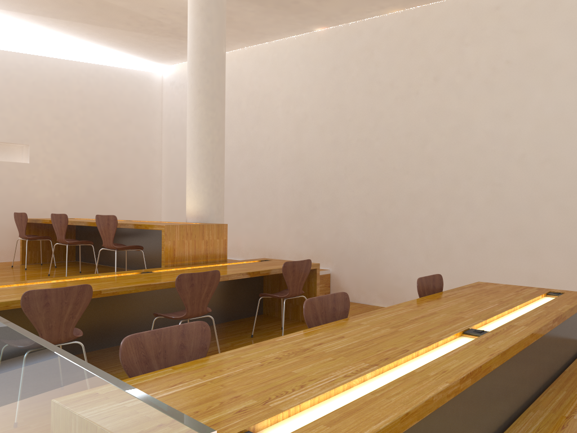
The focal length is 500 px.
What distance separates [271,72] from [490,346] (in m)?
5.82

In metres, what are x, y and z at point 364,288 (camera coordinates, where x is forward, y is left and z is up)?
(6.09, -0.92, -0.88)

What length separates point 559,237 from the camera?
470 centimetres

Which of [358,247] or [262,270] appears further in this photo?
[358,247]

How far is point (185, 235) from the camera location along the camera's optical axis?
4.68m

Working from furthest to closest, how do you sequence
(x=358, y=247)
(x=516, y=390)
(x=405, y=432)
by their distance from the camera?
1. (x=358, y=247)
2. (x=516, y=390)
3. (x=405, y=432)

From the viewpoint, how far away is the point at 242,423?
1218 mm

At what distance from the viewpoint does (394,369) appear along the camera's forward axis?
173cm

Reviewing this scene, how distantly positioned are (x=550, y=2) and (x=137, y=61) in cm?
625

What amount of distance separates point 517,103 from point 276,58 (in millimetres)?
3390

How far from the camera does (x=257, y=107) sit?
23.8ft

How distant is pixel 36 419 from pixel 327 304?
1516 millimetres

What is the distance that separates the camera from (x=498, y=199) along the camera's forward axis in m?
5.06

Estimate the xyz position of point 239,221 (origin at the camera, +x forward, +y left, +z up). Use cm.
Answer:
(752, 74, -7)

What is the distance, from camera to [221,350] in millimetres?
4004

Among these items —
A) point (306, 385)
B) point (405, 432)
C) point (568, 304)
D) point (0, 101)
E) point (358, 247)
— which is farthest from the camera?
point (0, 101)

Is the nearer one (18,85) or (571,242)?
(571,242)

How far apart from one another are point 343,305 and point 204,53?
3774mm

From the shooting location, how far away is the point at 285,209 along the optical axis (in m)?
6.91

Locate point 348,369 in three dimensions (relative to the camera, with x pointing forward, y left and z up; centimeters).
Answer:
(165, -20, -50)

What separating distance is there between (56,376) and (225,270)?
309 cm

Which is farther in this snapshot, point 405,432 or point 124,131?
point 124,131

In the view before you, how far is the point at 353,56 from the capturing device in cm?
619
